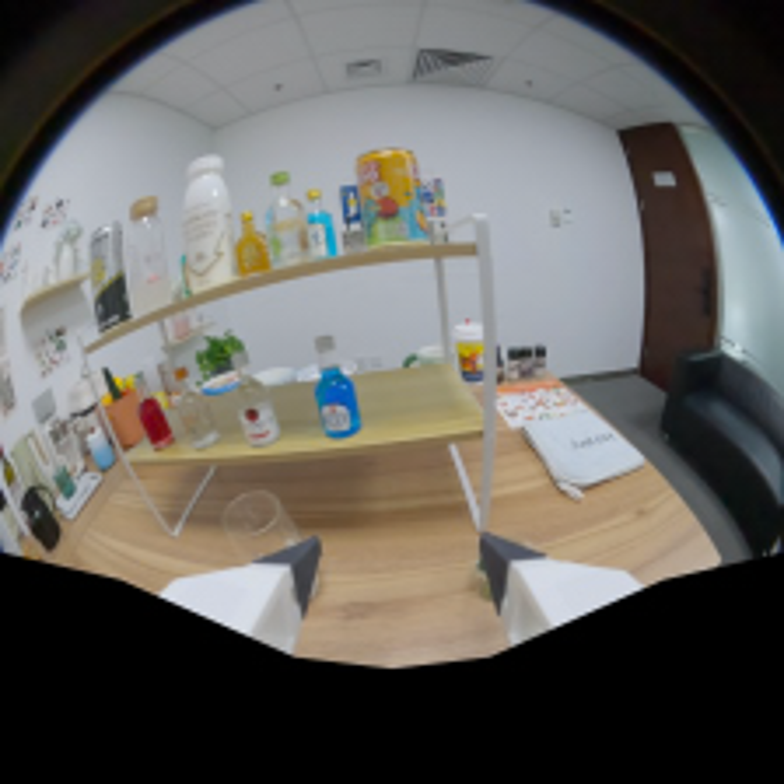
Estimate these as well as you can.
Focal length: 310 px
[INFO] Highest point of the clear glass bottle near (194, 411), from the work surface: 0.25 meters.
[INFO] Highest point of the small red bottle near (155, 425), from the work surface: 0.24 meters.
